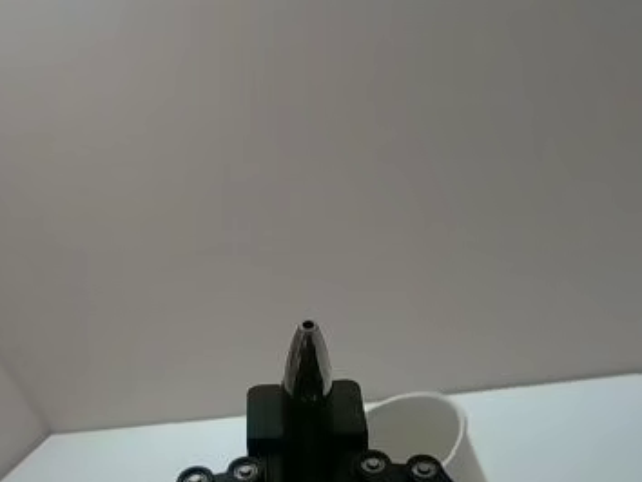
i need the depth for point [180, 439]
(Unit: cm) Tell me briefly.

Measured from the camera, point [180, 439] is 74.9 centimetres away.

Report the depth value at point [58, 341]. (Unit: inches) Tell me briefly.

Seen from the camera, point [58, 341] lies at a depth of 32.4 inches.

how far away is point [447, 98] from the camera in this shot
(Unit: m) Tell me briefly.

From where the picture was taken, point [447, 98] is about 0.473 metres away.

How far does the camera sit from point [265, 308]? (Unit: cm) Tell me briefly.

In camera coordinates, point [265, 308] has a depth of 65.3 centimetres.

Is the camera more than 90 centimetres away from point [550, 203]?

nope

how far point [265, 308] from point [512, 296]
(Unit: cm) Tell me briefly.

The distance of point [265, 308] from point [512, 296] is about 22.8 centimetres.

